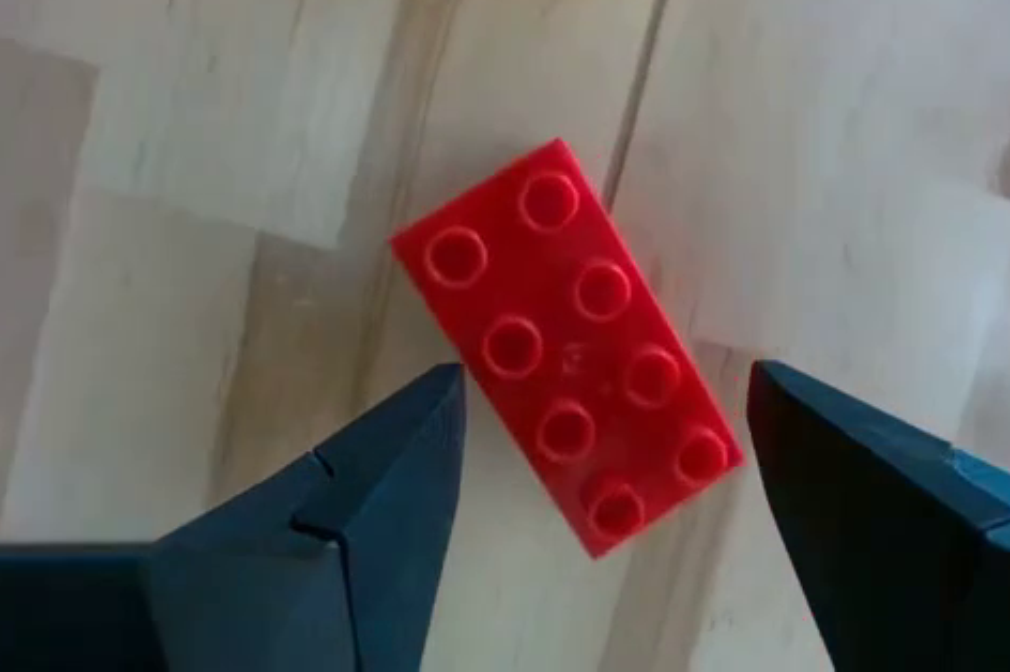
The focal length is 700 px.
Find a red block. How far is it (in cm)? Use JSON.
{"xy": [574, 347], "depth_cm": 11.0}
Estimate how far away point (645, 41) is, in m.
0.13
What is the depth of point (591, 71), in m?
0.13
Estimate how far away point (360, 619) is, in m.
0.06
